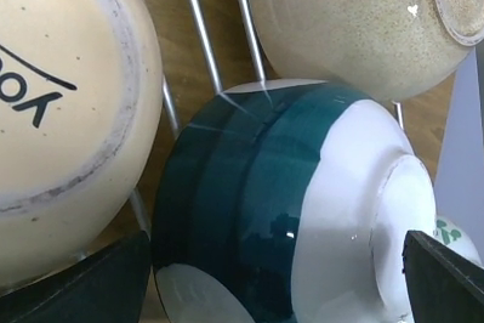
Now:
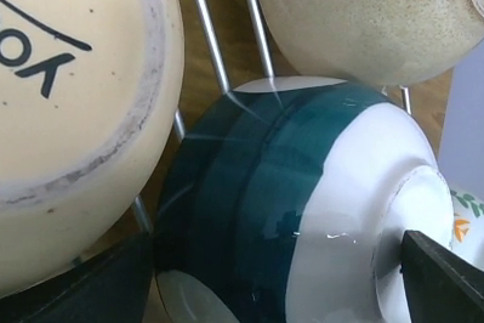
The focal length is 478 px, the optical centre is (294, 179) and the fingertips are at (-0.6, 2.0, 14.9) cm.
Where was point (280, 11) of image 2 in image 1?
[273, 34]
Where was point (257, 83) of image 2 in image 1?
[249, 85]
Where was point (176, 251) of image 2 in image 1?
[177, 245]
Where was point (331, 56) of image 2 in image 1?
[319, 75]
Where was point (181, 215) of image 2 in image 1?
[182, 207]
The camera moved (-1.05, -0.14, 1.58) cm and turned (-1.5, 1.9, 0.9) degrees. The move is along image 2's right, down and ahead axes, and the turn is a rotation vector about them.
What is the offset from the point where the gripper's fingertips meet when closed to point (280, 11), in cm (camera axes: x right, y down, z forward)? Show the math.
Match in image 1: (273, 34)
Lens distortion: small
With the camera's turn undone = (273, 34) rotated by (1.5, -1.9, -0.9) degrees = (254, 20)
Disparity in x = 254 - 280 = -26 px
Pixels from centre = 254 - 294 = -40 px
Depth = (focal length * move right - pixels from centre * move ahead) / disparity = (478 * (-1.05) - (-40) * 1.58) / (-26) = (-501.9 - (-63.2)) / (-26) = -438.7 / (-26) = 16.9 cm
Right of the camera = (x - centre x) * depth / focal length = (280 - 294) * 16.9 / 478 = -0.5 cm
Down from the camera = (y - centre y) * depth / focal length = (11 - 179) * 16.9 / 478 = -5.9 cm
From the fingertips = (right, down, depth) - fingertips = (-0.5, -5.9, 16.9) - (-0.6, 2.0, 14.9) = (0.1, -7.9, 2.0) cm
Between the fingers? no
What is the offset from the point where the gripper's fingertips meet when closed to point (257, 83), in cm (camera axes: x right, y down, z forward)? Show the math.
Match in image 1: (249, 85)
Lens distortion: small
With the camera's turn undone = (249, 85) rotated by (1.5, -1.9, -0.9) degrees = (231, 72)
Disparity in x = 231 - 257 = -26 px
Pixels from centre = 231 - 294 = -63 px
Depth = (focal length * move right - pixels from centre * move ahead) / disparity = (478 * (-1.05) - (-63) * 1.58) / (-26) = (-501.9 - (-99.54)) / (-26) = -402.36 / (-26) = 15.5 cm
Right of the camera = (x - centre x) * depth / focal length = (257 - 294) * 15.5 / 478 = -1.2 cm
Down from the camera = (y - centre y) * depth / focal length = (83 - 179) * 15.5 / 478 = -3.1 cm
From the fingertips = (right, down, depth) - fingertips = (-1.2, -3.1, 15.5) - (-0.6, 2.0, 14.9) = (-0.6, -5.1, 0.6) cm
Between the fingers? no
